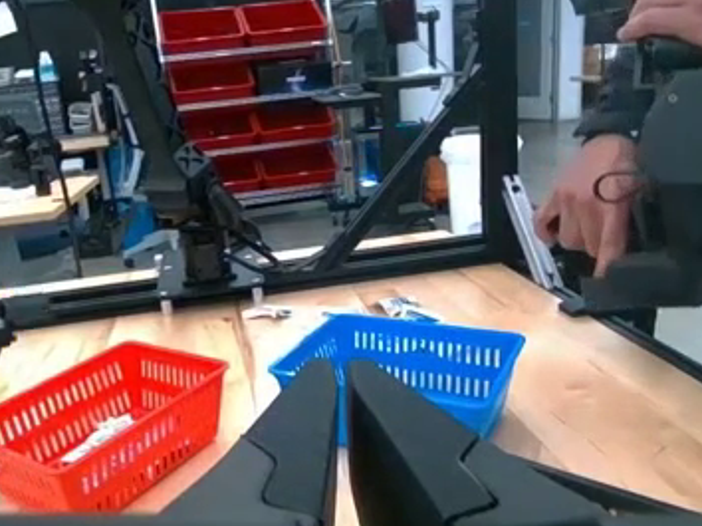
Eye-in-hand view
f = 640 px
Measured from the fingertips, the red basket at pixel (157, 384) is 41 centimeters away.
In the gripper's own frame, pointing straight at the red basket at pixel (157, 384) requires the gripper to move down.
